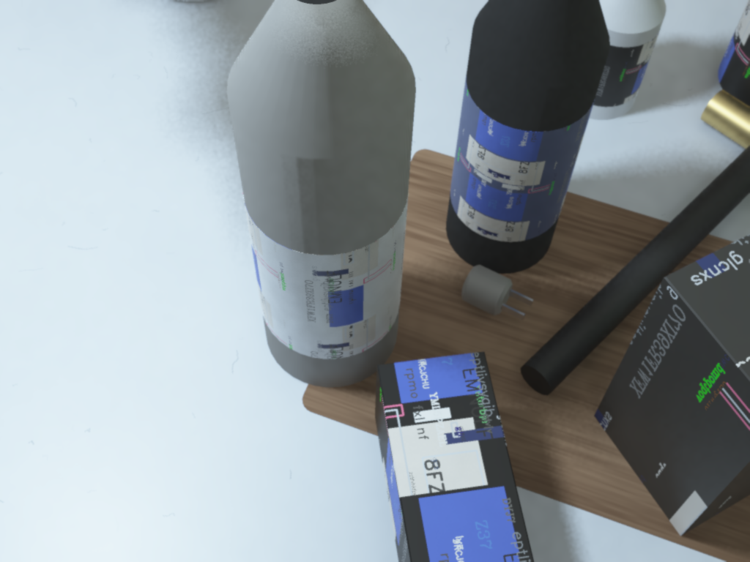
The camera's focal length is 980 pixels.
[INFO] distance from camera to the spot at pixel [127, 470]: 23.6 inches
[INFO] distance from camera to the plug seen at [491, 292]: 25.2 inches
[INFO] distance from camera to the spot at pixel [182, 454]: 23.8 inches
